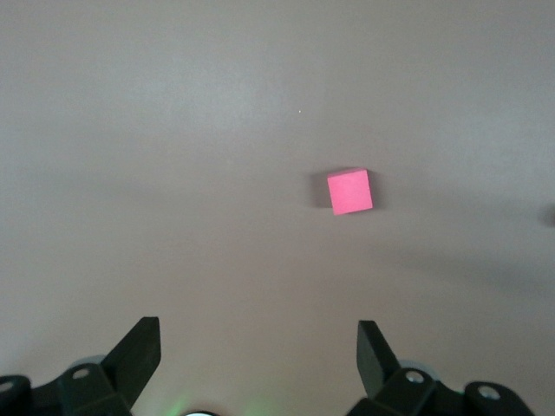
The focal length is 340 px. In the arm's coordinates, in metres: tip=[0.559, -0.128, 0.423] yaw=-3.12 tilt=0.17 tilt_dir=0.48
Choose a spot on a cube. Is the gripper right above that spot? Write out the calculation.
Cube: at (349, 185)
Going straight down, the gripper lands at: (311, 207)
Error right in the picture: about 0.062 m
Error up in the picture: about 0.042 m
Picture right, in the arm's axes = (cos(yaw), sin(yaw)) = (cos(-3.12), sin(-3.12)) = (-1.000, -0.022)
Picture up, in the arm's axes = (-sin(yaw), cos(yaw)) = (0.022, -1.000)
Move = error right * picture right + error up * picture up = 0.062 * (-1.000, -0.022) + 0.042 * (0.022, -1.000) = (-0.061, -0.043) m
Goal = tip + move = (0.559, -0.128) + (-0.061, -0.043) = (0.498, -0.171) m
Distance to move = sqrt((-0.061)^2 + (-0.043)^2) = 0.075 m
Lined up (within 0.02 m)? 0.075 >= 0.02, so no
